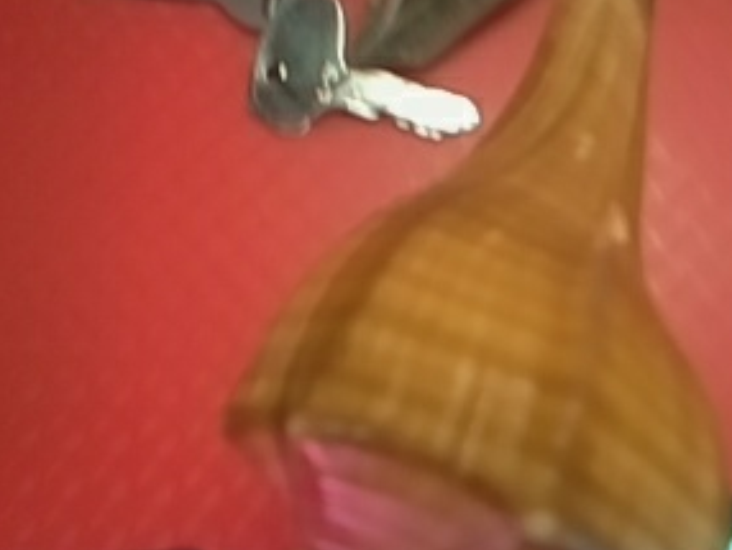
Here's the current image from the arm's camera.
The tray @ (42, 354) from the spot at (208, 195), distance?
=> Approx. 57 mm
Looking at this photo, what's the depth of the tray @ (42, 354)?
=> Approx. 217 mm
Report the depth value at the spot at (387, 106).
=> Approx. 214 mm
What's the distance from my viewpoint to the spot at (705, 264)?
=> Approx. 199 mm
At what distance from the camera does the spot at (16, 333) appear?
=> Approx. 219 mm
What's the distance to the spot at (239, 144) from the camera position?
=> Approx. 220 mm
